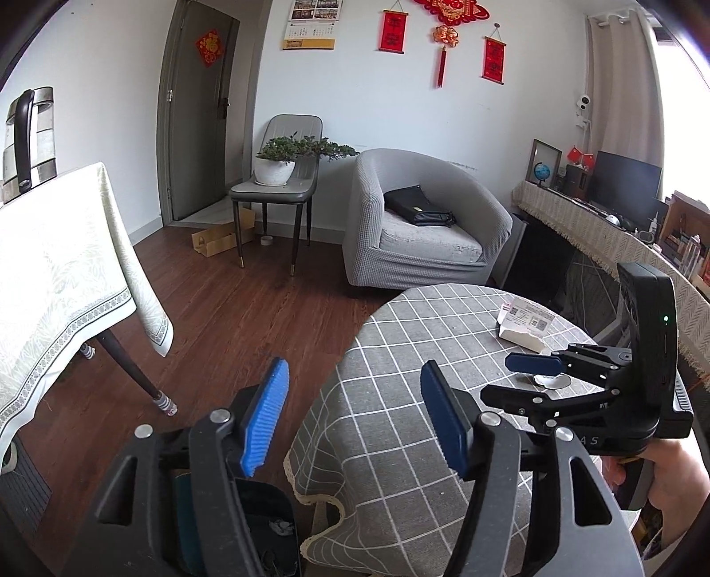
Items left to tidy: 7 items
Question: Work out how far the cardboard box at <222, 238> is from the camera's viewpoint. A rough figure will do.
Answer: 149 cm

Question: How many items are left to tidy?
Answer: There are 7 items left to tidy.

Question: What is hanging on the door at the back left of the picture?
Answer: It is a red decoration.

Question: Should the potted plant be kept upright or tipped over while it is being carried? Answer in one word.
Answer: Upright

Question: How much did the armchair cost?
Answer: I can't tell the armchair's price from a photo.

